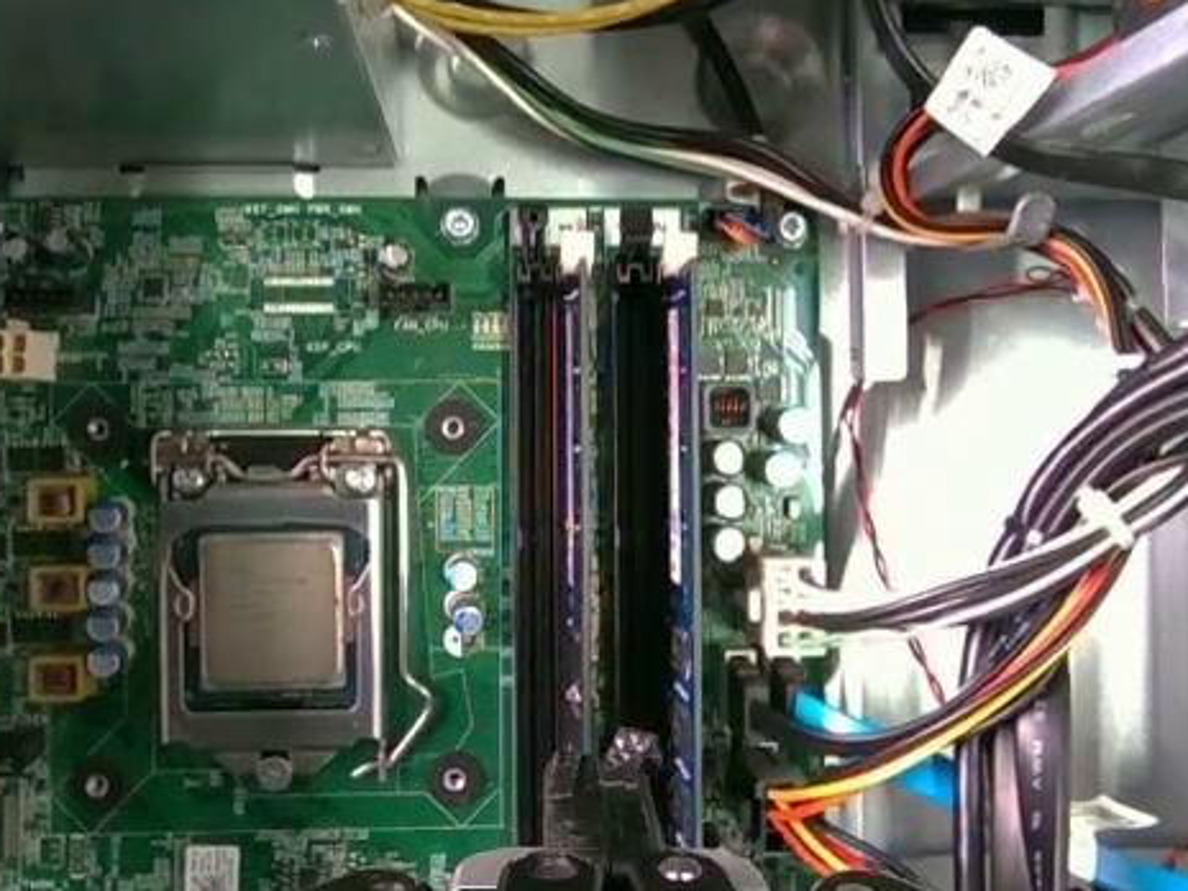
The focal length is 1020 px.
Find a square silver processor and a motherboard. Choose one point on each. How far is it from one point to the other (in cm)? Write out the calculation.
Square silver processor: at (272, 585), depth: about 21.0 cm
Motherboard: at (193, 554), depth: about 21.0 cm
Offset across the image: about 1.8 cm
Depth offset = 21.0 - 21.0 = 0.0 cm
Distance = sqrt(offset across the image^2 + depth offset^2) = sqrt(1.8^2 + 0.0^2) = 1.8 cm
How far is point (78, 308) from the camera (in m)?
0.216
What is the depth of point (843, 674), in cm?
22.8
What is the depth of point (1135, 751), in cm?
24.3
